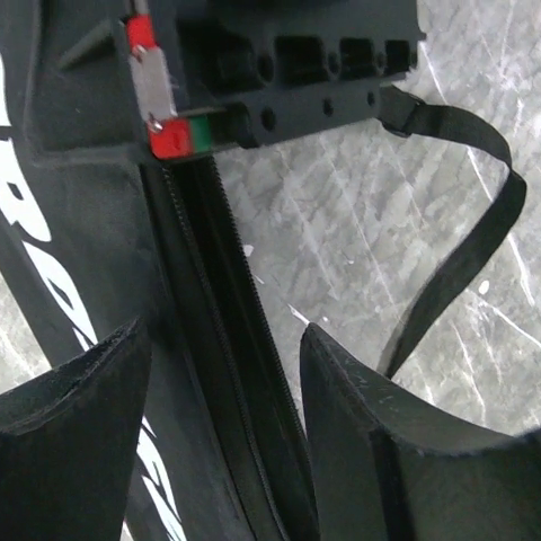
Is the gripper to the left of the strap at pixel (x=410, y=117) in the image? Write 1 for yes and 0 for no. 1
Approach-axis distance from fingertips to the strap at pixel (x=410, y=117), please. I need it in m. ~0.16 m
